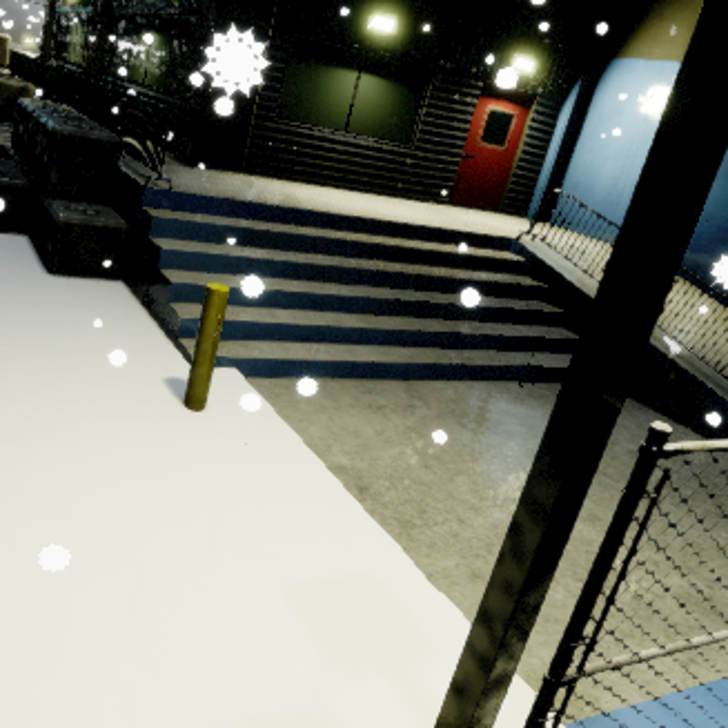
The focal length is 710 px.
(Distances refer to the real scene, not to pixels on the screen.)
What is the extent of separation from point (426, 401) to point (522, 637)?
5.08 meters

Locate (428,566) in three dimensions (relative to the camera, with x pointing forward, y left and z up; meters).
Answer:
(5.41, -0.43, -1.45)

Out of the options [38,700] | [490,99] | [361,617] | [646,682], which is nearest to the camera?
[38,700]

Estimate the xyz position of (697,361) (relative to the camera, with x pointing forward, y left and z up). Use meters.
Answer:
(10.57, -4.43, 0.07)

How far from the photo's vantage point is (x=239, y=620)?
162 inches

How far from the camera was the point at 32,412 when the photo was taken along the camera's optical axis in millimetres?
5490

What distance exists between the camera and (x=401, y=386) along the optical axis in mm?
8758

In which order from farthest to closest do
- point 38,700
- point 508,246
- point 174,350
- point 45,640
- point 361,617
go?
point 508,246 > point 174,350 > point 361,617 > point 45,640 > point 38,700

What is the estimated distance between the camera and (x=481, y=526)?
618 centimetres

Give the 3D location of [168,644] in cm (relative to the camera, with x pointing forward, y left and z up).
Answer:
(375, 105, -148)

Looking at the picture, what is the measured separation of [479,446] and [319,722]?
4.40m

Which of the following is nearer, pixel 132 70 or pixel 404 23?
pixel 404 23

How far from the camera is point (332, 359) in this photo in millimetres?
8271

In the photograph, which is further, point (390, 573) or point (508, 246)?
point (508, 246)

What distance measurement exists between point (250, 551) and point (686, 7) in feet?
45.2

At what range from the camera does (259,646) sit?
3.96 m

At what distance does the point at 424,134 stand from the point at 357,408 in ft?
26.1

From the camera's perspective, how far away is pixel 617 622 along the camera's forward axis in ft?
18.0

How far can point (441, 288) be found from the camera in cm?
1073

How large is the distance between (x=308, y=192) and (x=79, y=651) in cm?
945

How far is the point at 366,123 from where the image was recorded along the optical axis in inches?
522

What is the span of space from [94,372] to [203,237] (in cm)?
298

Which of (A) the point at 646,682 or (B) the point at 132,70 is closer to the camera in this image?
(A) the point at 646,682
